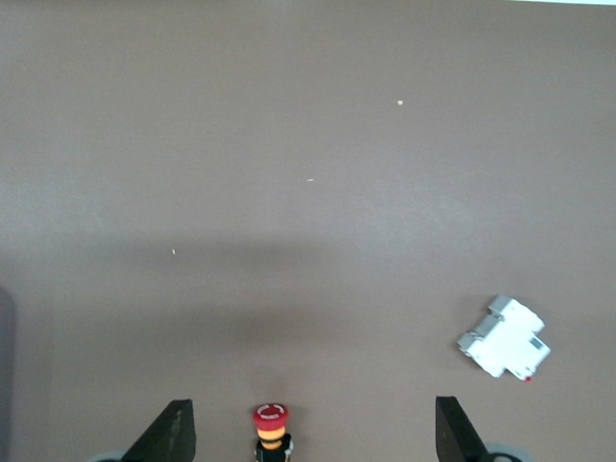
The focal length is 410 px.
My fingers vs the white plastic circuit breaker: how far apart, left to right? Report lengths in mm.

Right: 179 millimetres

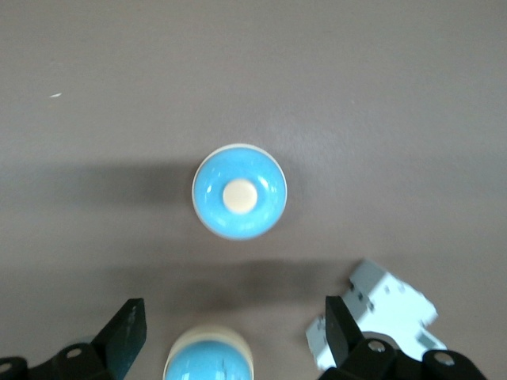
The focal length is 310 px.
My fingers vs the white plastic circuit breaker: how far apart, left to right? Report lengths in mm.

Right: 91 millimetres

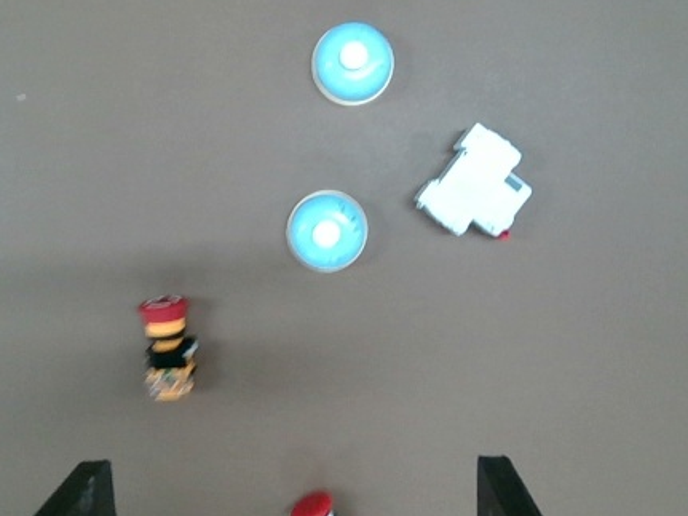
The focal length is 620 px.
My fingers vs the white plastic circuit breaker: how far apart, left to right? Report lengths in mm.

Right: 122 millimetres

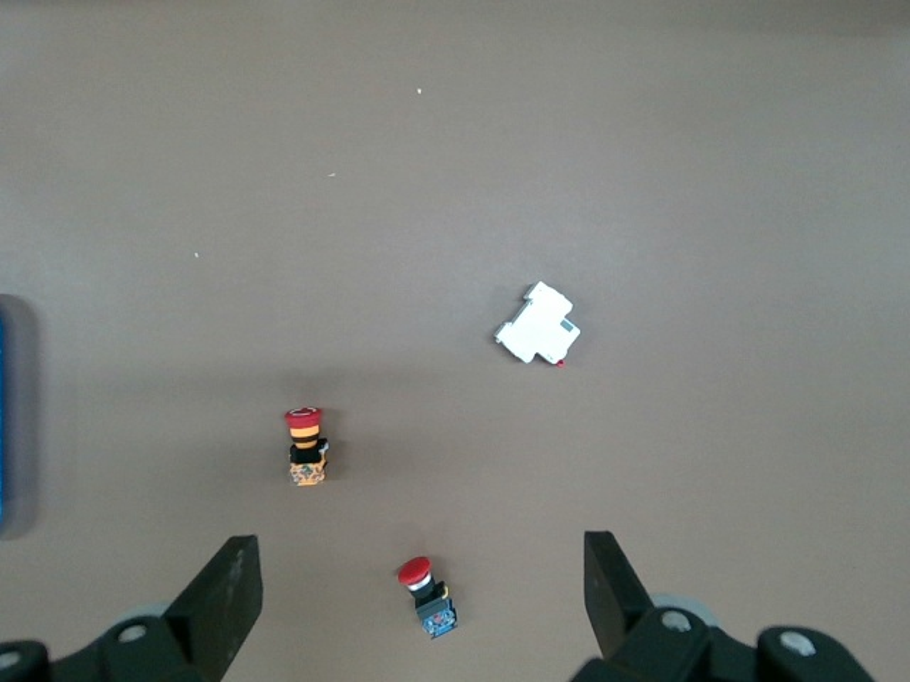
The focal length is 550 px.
My fingers vs the white plastic circuit breaker: how far apart, left to right? Report lengths in mm.

Right: 100 millimetres

